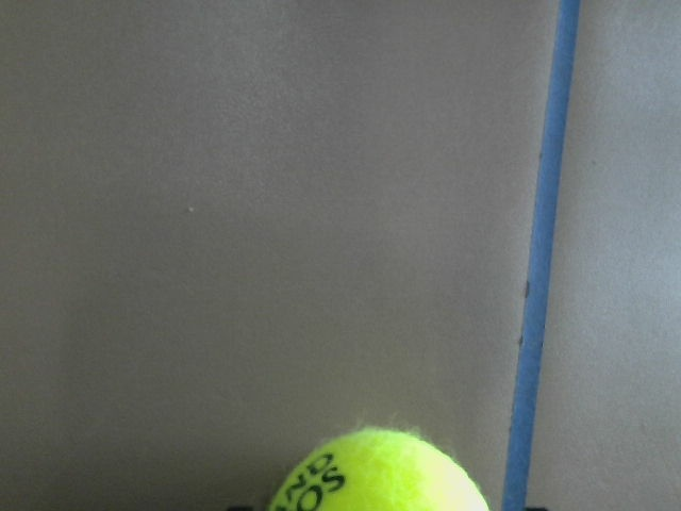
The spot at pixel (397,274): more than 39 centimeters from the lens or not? no
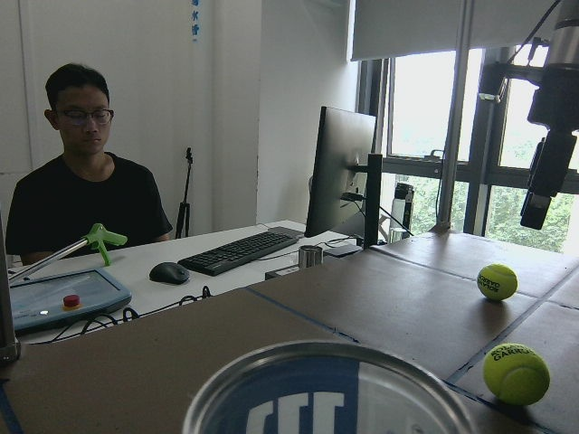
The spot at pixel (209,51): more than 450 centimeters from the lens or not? no
